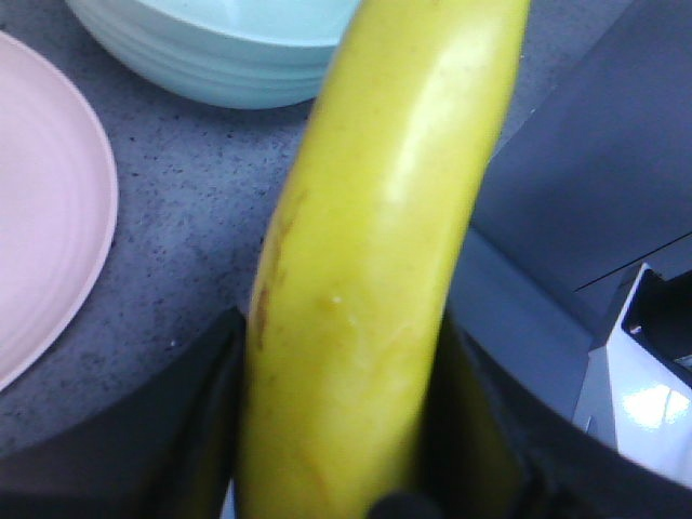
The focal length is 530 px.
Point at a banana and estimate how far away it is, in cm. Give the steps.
Location: (369, 226)
Edges: (268, 230), (451, 276)
Span in the image = √((451 - 268)² + (276 - 230)²) = 189 px
True span ≈ 3.7 cm
Depth = focal length × true span / span in the image = 530 × 3.7 / 189 = 10.4 cm
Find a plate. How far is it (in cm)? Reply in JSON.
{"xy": [58, 184], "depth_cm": 24.3}
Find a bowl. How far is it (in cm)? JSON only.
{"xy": [253, 54], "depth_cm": 21.4}
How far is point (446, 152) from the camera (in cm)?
10.2
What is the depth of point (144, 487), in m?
0.061
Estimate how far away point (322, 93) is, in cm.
11.1
